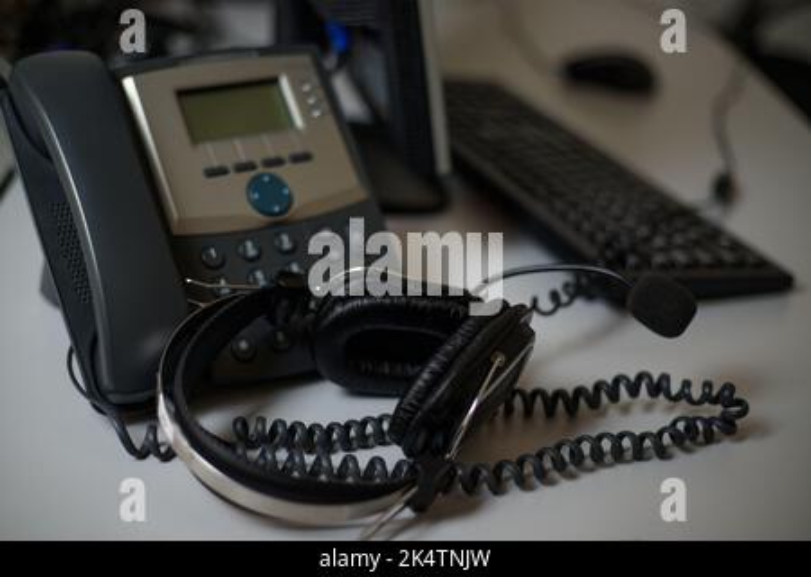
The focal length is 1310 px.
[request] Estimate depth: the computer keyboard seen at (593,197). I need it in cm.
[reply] 92.8 centimeters.
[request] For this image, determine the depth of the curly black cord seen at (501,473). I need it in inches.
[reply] 27.1 inches.
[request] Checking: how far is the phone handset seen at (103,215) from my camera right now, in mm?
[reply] 710 millimeters.
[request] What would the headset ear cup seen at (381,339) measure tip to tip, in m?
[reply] 0.086 meters.
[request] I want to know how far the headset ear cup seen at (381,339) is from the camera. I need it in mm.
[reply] 720 millimeters.
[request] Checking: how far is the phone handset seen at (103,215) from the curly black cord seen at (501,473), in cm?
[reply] 25.5 centimeters.
